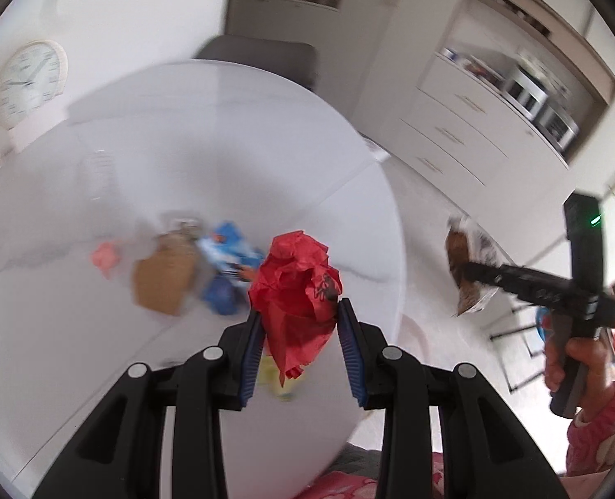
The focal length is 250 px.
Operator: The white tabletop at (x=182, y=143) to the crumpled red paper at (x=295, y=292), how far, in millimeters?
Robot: 437 mm
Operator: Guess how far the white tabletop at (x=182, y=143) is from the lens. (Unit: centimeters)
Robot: 40.9 cm
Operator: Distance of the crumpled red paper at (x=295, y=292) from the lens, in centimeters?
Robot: 10.9 cm
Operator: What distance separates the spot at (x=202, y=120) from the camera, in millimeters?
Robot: 459 mm
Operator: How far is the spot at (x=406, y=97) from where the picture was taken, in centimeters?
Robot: 147.1 cm
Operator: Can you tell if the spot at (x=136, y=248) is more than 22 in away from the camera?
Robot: No
